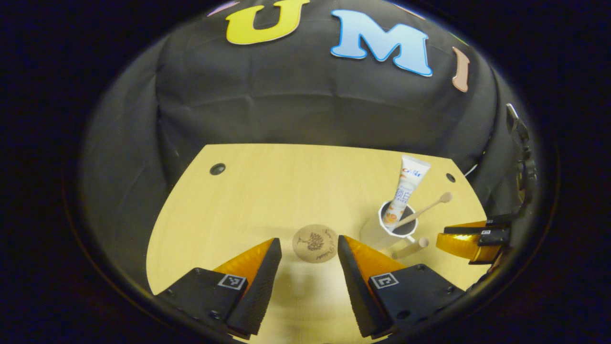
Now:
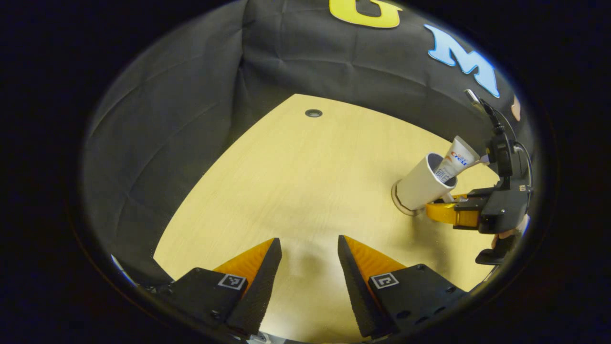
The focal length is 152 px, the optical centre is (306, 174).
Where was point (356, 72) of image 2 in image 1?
[257, 103]
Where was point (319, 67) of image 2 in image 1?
[219, 107]
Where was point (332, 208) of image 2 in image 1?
hidden
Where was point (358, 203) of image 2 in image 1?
hidden
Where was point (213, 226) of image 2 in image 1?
hidden
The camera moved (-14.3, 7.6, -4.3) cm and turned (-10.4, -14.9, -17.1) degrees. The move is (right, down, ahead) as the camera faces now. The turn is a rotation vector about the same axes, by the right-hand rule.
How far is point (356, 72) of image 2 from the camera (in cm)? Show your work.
In image 1: (257, 103)
Lens distortion: too large to triangulate
Depth ~ 42.6 cm
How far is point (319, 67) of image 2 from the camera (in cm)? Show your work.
In image 1: (219, 107)
Lens distortion: too large to triangulate
Depth ~ 45.9 cm
